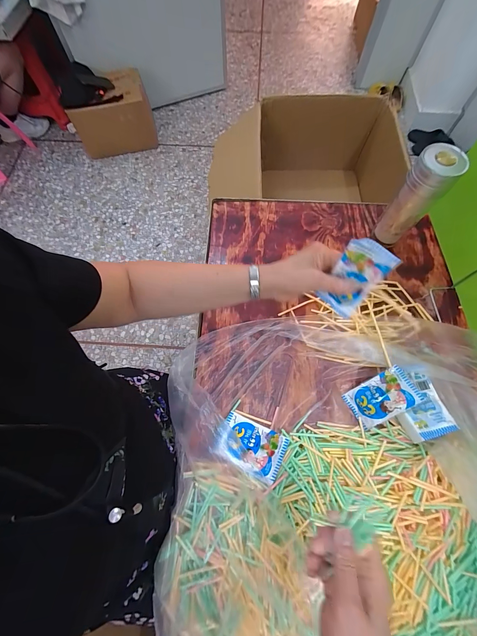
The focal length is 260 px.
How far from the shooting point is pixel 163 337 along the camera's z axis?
3.771 ft

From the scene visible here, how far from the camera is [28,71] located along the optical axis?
142.4 cm

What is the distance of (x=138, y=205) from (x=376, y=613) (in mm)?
1603

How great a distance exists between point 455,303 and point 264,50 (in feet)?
6.671

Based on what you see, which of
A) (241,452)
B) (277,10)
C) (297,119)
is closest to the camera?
(241,452)

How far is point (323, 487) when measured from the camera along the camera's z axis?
38.3cm

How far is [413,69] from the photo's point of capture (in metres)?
1.339

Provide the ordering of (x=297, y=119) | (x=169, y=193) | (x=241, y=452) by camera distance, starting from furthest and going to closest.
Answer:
(x=169, y=193)
(x=297, y=119)
(x=241, y=452)

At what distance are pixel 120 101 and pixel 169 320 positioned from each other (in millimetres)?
1129

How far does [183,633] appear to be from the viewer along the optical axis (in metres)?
0.316

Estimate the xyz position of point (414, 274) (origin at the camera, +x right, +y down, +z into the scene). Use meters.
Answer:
(0.356, -0.088, 0.534)

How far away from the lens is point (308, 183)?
1.091 m

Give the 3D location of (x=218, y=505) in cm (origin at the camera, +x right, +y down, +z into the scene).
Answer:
(-3.0, 27.9, 39.3)

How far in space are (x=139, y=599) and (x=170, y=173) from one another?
164.8cm

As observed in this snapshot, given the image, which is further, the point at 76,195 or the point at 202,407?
the point at 76,195

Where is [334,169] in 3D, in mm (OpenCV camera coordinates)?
(378, -583, 1036)

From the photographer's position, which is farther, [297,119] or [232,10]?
[232,10]

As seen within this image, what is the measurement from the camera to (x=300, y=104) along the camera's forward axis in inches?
32.52

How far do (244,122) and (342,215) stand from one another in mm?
581

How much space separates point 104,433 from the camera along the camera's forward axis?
0.238 metres

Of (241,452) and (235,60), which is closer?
(241,452)

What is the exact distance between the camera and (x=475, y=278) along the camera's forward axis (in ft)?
1.540

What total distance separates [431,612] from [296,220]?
26.02 inches
